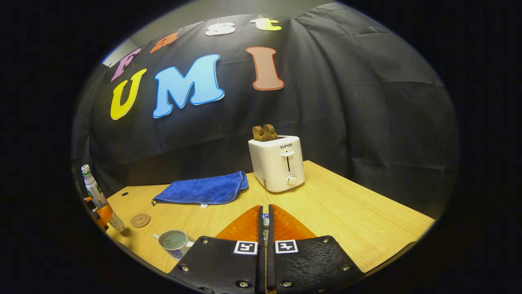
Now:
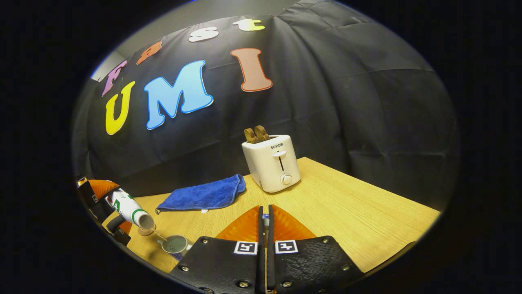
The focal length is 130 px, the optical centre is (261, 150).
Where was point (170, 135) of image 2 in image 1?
[176, 126]
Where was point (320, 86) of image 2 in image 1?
[331, 92]
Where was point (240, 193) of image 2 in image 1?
[242, 190]
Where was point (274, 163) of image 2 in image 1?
[281, 163]
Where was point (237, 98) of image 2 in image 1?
[247, 95]
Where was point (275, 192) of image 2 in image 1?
[279, 192]
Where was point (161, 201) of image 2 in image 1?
[158, 192]
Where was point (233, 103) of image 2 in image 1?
[242, 100]
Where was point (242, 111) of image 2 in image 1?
[252, 108]
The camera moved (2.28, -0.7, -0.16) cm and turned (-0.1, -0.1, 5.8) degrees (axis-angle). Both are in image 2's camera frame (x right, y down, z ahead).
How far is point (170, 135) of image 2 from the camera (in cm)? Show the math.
In image 1: (176, 126)
Lens distortion: too large to triangulate
Depth: about 48.7 cm
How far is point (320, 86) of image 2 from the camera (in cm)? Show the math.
In image 1: (331, 92)
Lens distortion: too large to triangulate
Depth: about 49.2 cm
